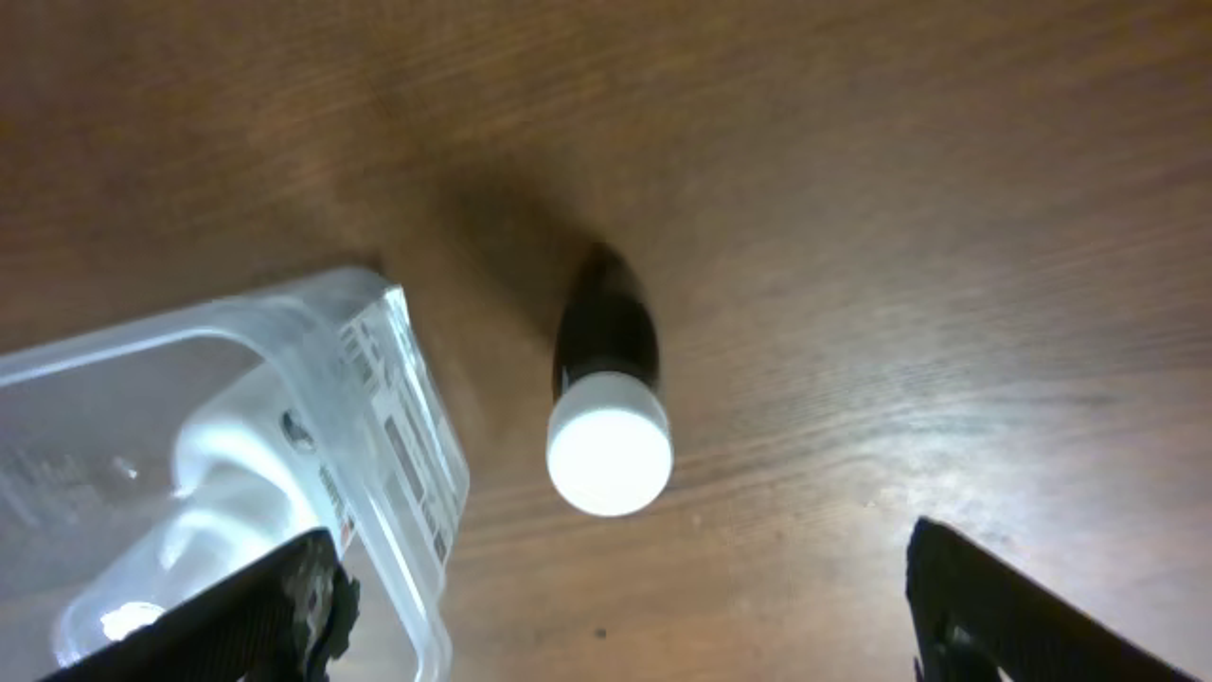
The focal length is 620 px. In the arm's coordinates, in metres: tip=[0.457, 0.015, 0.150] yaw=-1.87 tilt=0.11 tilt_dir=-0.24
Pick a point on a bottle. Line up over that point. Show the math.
Bottle: pixel (608, 427)
Going straight down, the gripper lands at: (602, 426)
Offset right in the picture ≈ 0.001 m
Offset up in the picture ≈ -0.001 m
Picture right, in the arm's axes = (cos(yaw), sin(yaw)) = (cos(-1.87), sin(-1.87)) = (-0.295, -0.956)
Picture up, in the arm's axes = (-sin(yaw), cos(yaw)) = (0.956, -0.295)
Move = offset right × picture right + offset up × picture up = 0.001 × (-0.295, -0.956) + (-0.001) × (0.956, -0.295) = (-0.001, -0.001) m
New position = tip + move = (0.457, 0.015) + (-0.001, -0.001) = (0.456, 0.014) m
Length of the move = √((-0.001)² + (-0.001)²) = 0.001 m
Lined up before moving (within 0.02 m)? 0.001 < 0.02, so yes
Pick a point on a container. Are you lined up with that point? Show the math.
Container: pixel (224, 425)
Going straight down, the gripper lands at: (602, 426)
Offset right in the picture ≈ -0.100 m
Offset up in the picture ≈ -0.010 m
Picture right, in the arm's axes = (cos(yaw), sin(yaw)) = (cos(-1.87), sin(-1.87)) = (-0.295, -0.956)
Picture up, in the arm's axes = (-sin(yaw), cos(yaw)) = (0.956, -0.295)
Move = offset right × picture right + offset up × picture up = -0.100 × (-0.295, -0.956) + (-0.010) × (0.956, -0.295) = (0.020, 0.099) m
New position = tip + move = (0.457, 0.015) + (0.020, 0.099) = (0.477, 0.114) m
Length of the move = √(0.020² + 0.099²) = 0.101 m
Lined up (within 0.02 m)? 0.101 ≥ 0.02, so no
